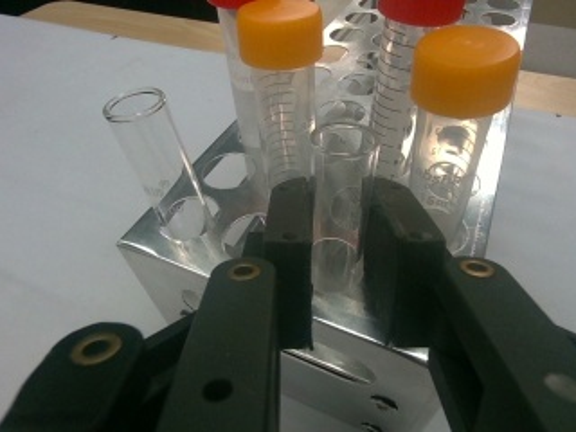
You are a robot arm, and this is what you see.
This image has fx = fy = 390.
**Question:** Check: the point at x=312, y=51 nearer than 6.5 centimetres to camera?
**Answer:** nope

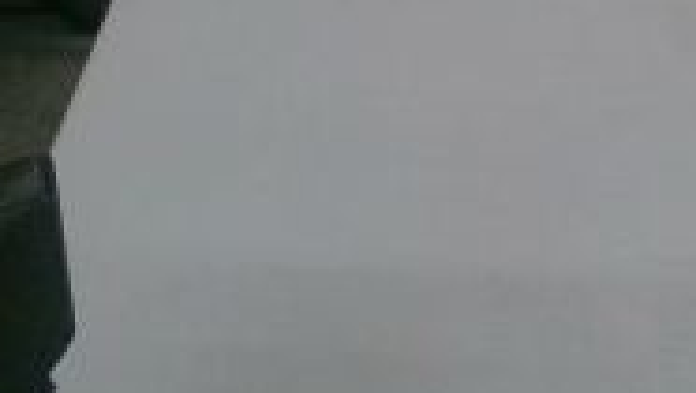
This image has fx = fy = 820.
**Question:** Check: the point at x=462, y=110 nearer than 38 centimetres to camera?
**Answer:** yep

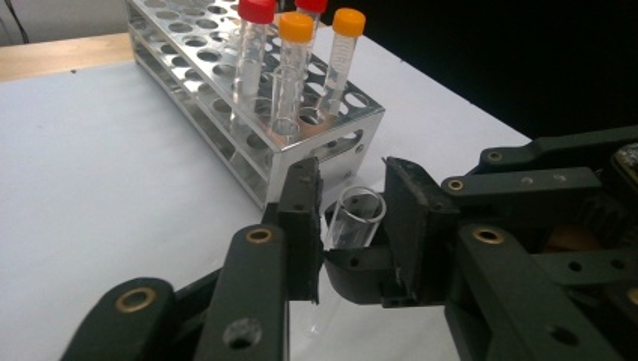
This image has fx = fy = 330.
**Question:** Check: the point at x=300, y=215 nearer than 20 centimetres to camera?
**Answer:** yep

